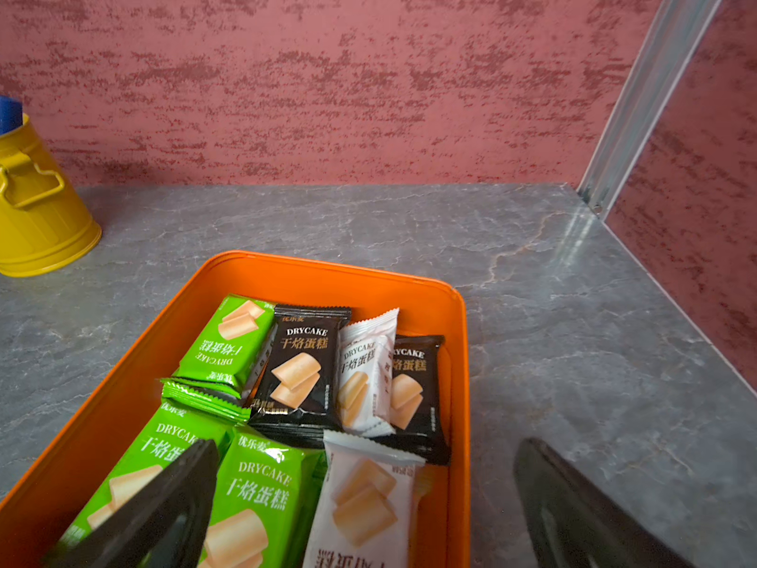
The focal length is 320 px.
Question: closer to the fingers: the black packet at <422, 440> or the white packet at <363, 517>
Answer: the white packet

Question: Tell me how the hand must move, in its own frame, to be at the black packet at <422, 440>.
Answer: right: 1.4 inches, down: 3.0 inches, forward: 2.6 inches

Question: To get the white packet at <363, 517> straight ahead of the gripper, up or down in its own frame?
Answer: down

